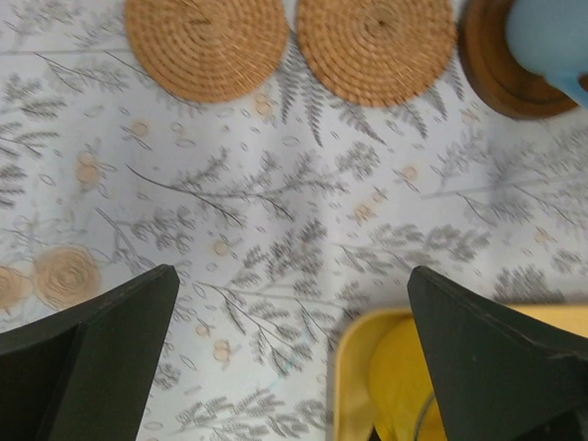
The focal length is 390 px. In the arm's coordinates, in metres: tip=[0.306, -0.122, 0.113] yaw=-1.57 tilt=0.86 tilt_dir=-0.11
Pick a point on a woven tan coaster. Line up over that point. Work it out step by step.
Woven tan coaster: pixel (209, 39)
Going straight down, the gripper lands at: (274, 250)
Gap right in the picture ≈ -0.041 m
Gap up in the picture ≈ 0.131 m
Picture right, in the arm's axes = (cos(yaw), sin(yaw)) = (cos(-1.57), sin(-1.57)) = (0.001, -1.000)
Picture up, in the arm's axes = (-sin(yaw), cos(yaw)) = (1.000, 0.001)
Move = gap right × picture right + gap up × picture up = -0.041 × (0.001, -1.000) + 0.131 × (1.000, 0.001) = (0.131, 0.041) m
Goal = tip + move = (0.306, -0.122) + (0.131, 0.041) = (0.437, -0.081) m
Length of the move = √(0.131² + 0.041²) = 0.137 m
Lined up before moving (within 0.02 m)? 0.137 ≥ 0.02, so no
